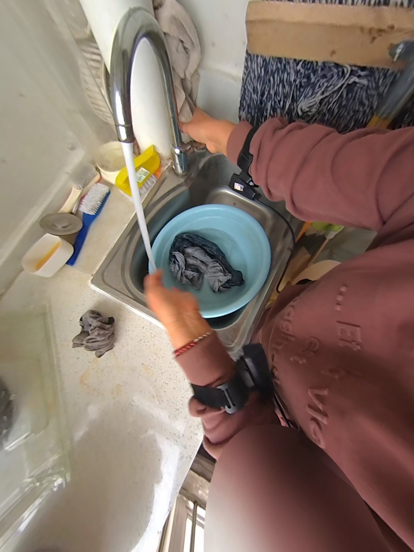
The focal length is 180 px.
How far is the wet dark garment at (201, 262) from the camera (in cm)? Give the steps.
Opposite edges: (168, 256), (244, 281)
True size parallel to the image plane ≈ 26.1 cm
Apparent size = √((244 − 168)² + (281 − 256)²) = 80 px
Depth = focal length × true size / apparent size = 180 × 26.1 / 80 = 58.7 cm
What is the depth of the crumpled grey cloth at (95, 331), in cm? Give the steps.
Opposite edges: (112, 316), (97, 357)
True size parallel to the image plane ≈ 9.9 cm
Apparent size = √((112 − 97)² + (357 − 316)²) = 44 px
Depth = focal length × true size / apparent size = 180 × 9.9 / 44 = 40.5 cm
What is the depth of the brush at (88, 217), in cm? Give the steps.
Opposite edges: (106, 185), (66, 264)
True size parallel to the image plane ≈ 23.9 cm
Apparent size = √((106 − 66)² + (264 − 185)²) = 89 px
Depth = focal length × true size / apparent size = 180 × 23.9 / 89 = 48.3 cm
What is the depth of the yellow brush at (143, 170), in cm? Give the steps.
Opposite edges: (157, 151), (122, 192)
True size parallel to the image plane ≈ 14.5 cm
Apparent size = √((157 − 122)² + (192 − 151)²) = 54 px
Depth = focal length × true size / apparent size = 180 × 14.5 / 54 = 48.3 cm
